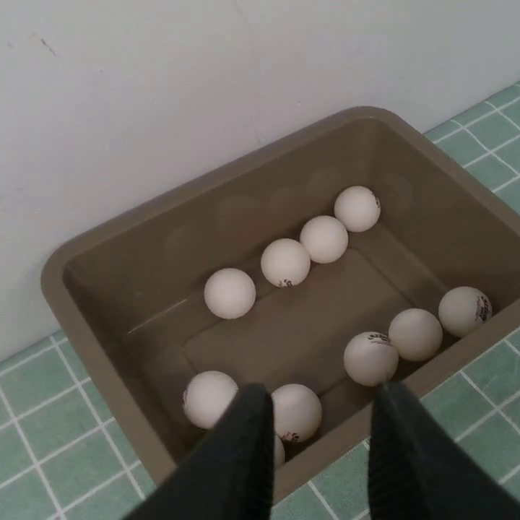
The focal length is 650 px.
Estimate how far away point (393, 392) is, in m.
0.111
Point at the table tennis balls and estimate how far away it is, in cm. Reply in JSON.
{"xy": [325, 239], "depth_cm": 53.6}
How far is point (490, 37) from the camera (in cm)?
60.6
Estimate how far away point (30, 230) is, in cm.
43.9
